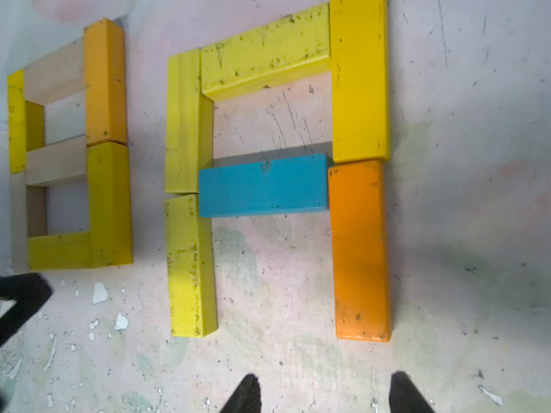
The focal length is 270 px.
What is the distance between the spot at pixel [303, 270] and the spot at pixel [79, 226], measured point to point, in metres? ~0.23 metres
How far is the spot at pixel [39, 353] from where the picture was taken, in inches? ~12 inches
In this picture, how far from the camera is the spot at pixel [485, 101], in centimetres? ~13 centimetres
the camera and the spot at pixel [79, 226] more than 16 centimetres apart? Yes
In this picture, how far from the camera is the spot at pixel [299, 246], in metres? ~0.18 metres
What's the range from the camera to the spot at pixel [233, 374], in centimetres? ~19 centimetres
